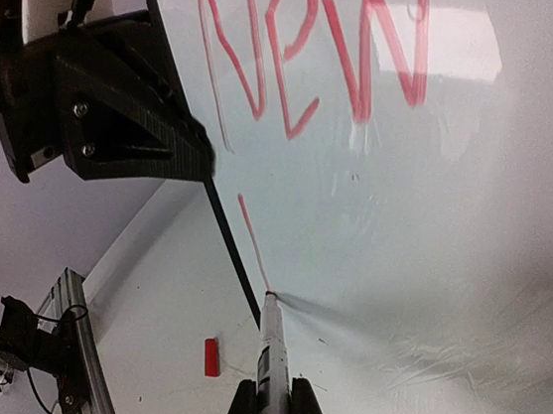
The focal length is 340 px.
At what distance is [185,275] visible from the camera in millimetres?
429

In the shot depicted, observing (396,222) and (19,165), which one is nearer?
(396,222)

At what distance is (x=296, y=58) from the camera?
82mm

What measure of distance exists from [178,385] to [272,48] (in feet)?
1.178

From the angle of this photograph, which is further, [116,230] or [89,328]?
[116,230]

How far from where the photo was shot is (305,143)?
9.4 cm

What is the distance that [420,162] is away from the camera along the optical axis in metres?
0.075

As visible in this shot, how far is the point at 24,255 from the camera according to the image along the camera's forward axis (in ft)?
1.719

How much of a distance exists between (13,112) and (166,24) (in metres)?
0.080

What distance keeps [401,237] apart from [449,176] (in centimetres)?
2.4

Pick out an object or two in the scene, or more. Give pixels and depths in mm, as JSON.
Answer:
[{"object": "white marker", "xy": [273, 352], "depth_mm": 104}]

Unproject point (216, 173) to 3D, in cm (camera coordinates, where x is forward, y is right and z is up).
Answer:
(12.7, -2.2, 1.3)

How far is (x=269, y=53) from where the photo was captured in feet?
0.283

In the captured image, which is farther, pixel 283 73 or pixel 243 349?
pixel 243 349

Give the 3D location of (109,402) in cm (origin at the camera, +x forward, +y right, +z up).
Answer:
(36.5, -22.2, -25.8)

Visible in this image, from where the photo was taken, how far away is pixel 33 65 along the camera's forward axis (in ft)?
0.348

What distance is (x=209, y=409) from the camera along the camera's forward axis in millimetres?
294

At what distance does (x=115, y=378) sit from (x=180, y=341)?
0.426 ft
